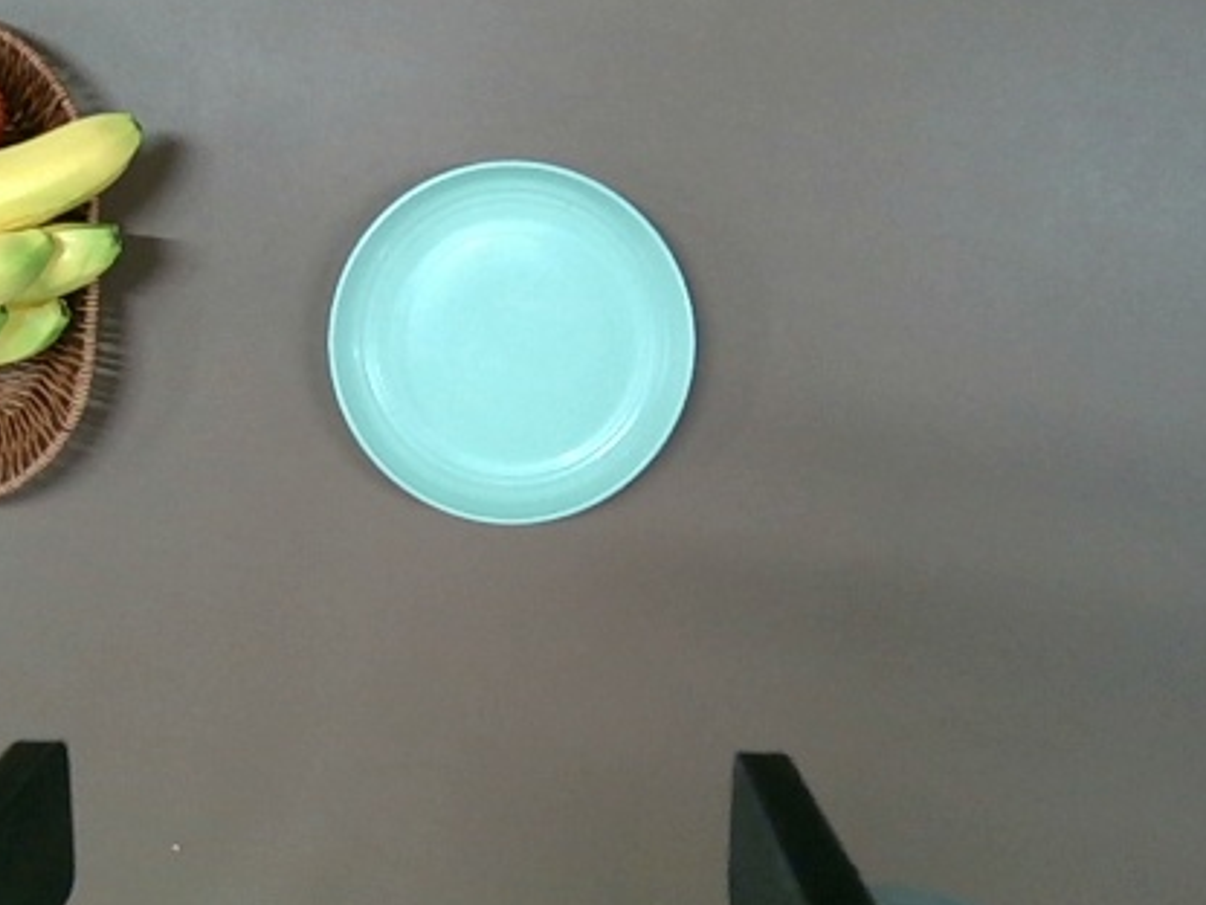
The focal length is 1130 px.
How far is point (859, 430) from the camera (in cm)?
63.1
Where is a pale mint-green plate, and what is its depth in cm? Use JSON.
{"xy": [511, 320], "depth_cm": 63.0}
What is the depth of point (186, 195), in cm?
63.5
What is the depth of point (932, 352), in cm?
62.2
